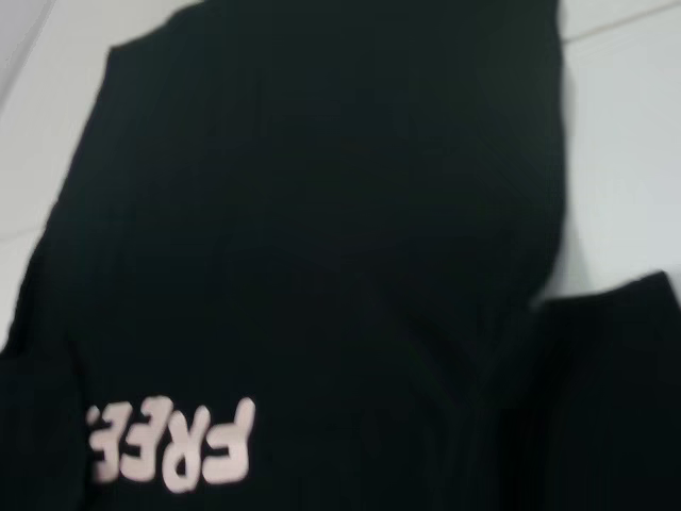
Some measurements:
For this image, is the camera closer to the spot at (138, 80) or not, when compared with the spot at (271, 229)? no
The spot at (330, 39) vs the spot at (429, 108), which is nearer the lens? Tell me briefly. That would be the spot at (429, 108).
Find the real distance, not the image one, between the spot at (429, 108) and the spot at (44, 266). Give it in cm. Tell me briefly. Close to 41.2 centimeters.
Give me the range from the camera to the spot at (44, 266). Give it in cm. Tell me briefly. Its depth is about 62.3 centimeters.
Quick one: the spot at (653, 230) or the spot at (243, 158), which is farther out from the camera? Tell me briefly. the spot at (243, 158)
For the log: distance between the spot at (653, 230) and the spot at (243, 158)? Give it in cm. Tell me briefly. It comes to 32.2 centimeters.
